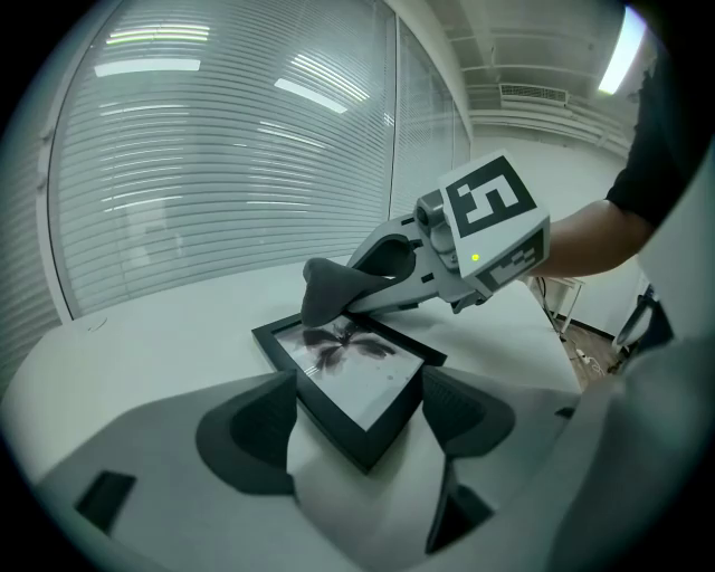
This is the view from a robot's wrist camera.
Measured in 3D, the distance from the surface at (x=334, y=270) to the surface at (x=478, y=335) is 8.2 inches.
Measured from the camera, the surface at (x=320, y=393) is 3.9 inches away.
The camera's distance to the surface at (x=212, y=187) comes out to 10.8 inches.
Ranking the surface at (x=478, y=335) and the surface at (x=334, y=270) by depth, the farther comes out as the surface at (x=478, y=335).
Between the surface at (x=312, y=188) and the surface at (x=388, y=342), the one more in the foreground is the surface at (x=388, y=342).
The vector from the surface at (x=312, y=188) to the surface at (x=212, y=187) has a length of 10.5 inches.
Relative to the camera, the surface at (x=470, y=360) sits at a depth of 6.1 inches.
